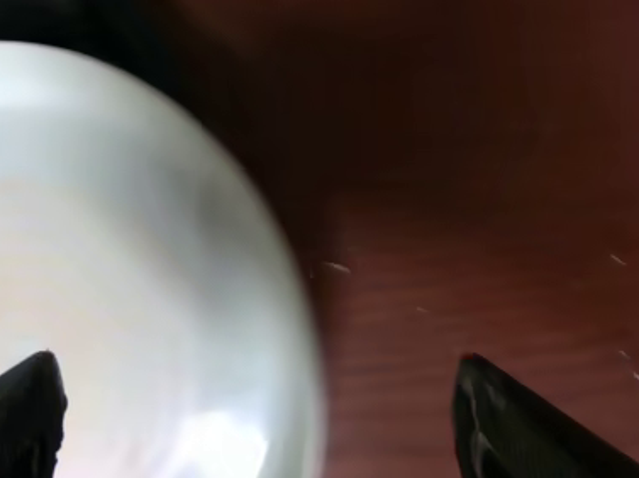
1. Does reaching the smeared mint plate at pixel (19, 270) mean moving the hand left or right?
left
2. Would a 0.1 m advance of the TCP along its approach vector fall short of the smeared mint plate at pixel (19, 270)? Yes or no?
No.
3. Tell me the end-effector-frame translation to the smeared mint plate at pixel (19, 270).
0.075 m left; 0.022 m down; 0.078 m forward.
